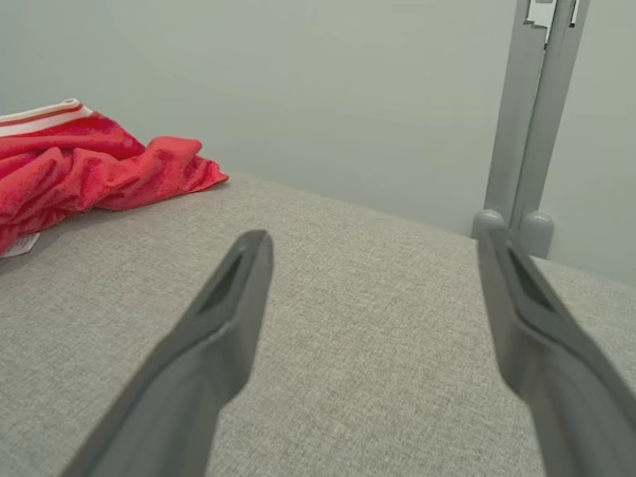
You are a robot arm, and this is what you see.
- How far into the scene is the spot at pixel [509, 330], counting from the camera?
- 8.2 cm.
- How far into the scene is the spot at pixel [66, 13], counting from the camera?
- 80.1 cm.
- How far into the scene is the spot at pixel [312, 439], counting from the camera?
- 21.1 cm.
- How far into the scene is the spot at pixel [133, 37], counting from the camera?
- 76.3 cm.
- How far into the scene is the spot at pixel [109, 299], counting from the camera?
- 28.7 cm.
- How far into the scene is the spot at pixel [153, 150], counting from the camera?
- 38.4 cm.
